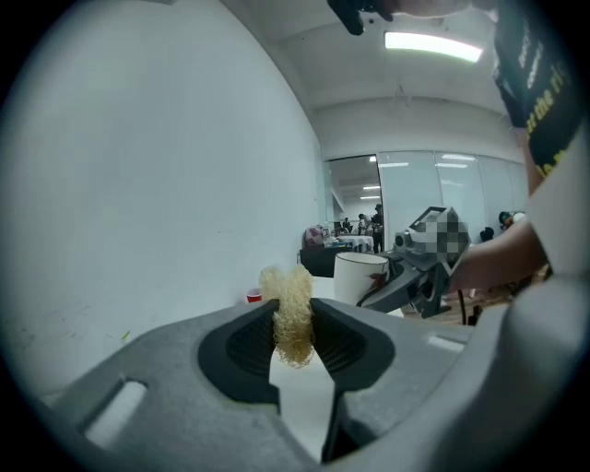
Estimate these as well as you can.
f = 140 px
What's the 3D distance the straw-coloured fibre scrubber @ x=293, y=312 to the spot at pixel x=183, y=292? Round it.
about 40 centimetres

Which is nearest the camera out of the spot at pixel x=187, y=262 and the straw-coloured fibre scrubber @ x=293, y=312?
the straw-coloured fibre scrubber @ x=293, y=312

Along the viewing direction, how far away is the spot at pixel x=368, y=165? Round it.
about 229 centimetres

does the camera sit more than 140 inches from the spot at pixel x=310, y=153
no

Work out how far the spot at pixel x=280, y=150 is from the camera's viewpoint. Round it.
about 86 centimetres

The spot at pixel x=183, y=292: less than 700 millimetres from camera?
yes

